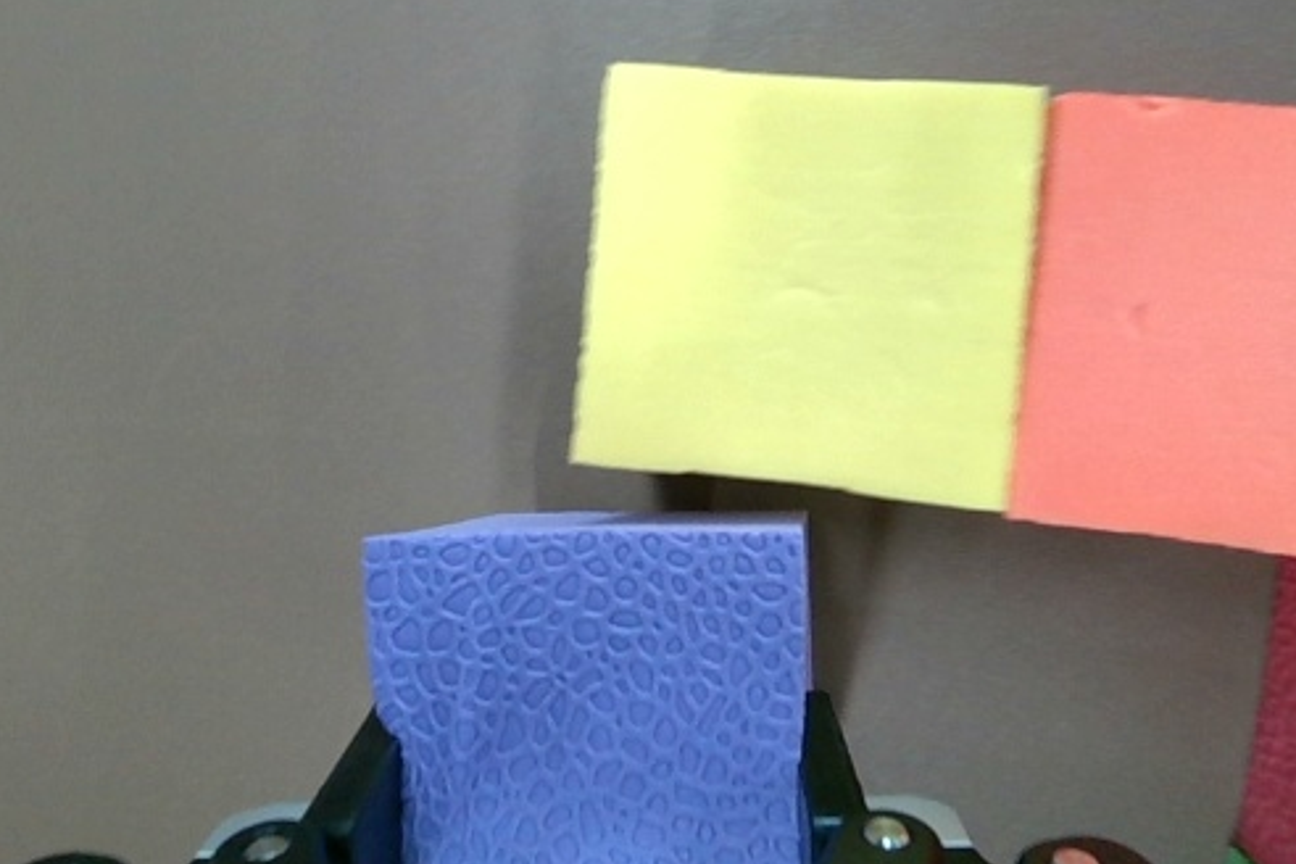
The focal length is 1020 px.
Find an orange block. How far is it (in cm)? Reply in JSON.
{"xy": [1270, 291], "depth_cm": 13.4}
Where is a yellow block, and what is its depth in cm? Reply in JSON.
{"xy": [812, 251], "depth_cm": 14.5}
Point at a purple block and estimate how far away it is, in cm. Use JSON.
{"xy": [591, 678], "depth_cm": 13.2}
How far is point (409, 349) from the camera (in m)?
0.219
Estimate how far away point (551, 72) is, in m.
0.214
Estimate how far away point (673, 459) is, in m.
0.147
